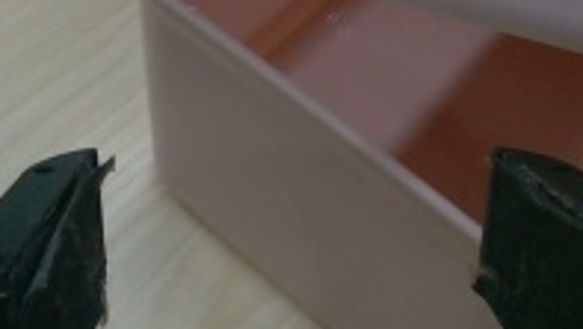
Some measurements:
<question>Give me the depth of the surface at [125, 99].
A) 50.2 centimeters B) 15.1 centimeters C) 91.5 centimeters D) 27.5 centimeters</question>
<answer>D</answer>
<question>Quick one: depth of the surface at [36, 294]?
A) 3.3 centimeters B) 7.1 centimeters C) 1.6 centimeters</question>
<answer>B</answer>
<question>What's the distance to the surface at [359, 288] from the camera position?
A) 20.3 centimeters B) 72.2 centimeters C) 10.7 centimeters D) 38.2 centimeters</question>
<answer>A</answer>
<question>Tell me the distance from the viewpoint to the surface at [255, 123].
A) 65.9 centimeters B) 33.9 centimeters C) 8.9 centimeters D) 17.4 centimeters</question>
<answer>D</answer>
<question>Relative to the camera, is the surface at [28, 143] nearer than the surface at [430, 232]?
A) Yes B) No</question>
<answer>B</answer>
<question>How far back from the lens is the surface at [1, 90]?
A) 17.3 centimeters B) 11.2 centimeters C) 41.0 centimeters D) 26.6 centimeters</question>
<answer>D</answer>
<question>Please compute the straight-line distance between the surface at [255, 123] and the surface at [36, 294].
A) 10.8 centimeters B) 19.9 centimeters</question>
<answer>A</answer>
